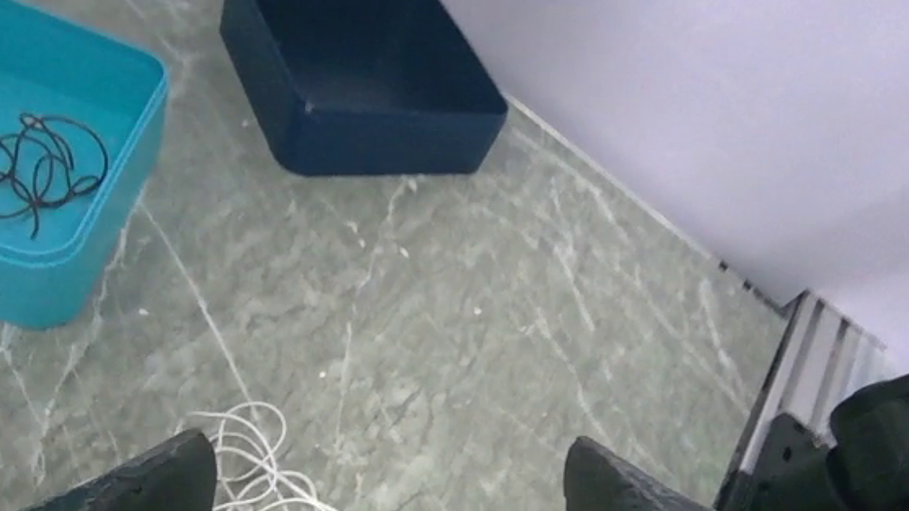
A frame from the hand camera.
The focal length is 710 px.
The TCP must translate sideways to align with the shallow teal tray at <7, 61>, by 26.0 centimetres left.
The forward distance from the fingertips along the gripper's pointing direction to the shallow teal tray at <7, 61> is 35.1 centimetres.
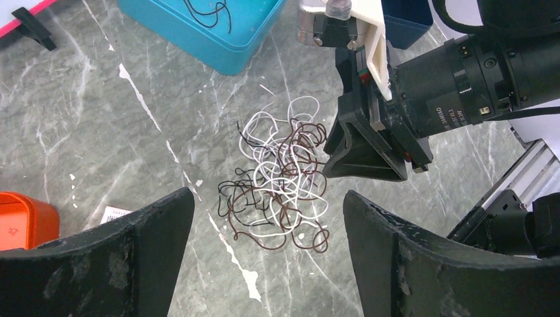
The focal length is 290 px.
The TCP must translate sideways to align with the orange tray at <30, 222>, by 19.4 centimetres left.
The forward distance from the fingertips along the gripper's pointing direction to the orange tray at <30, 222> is 2.1 centimetres.
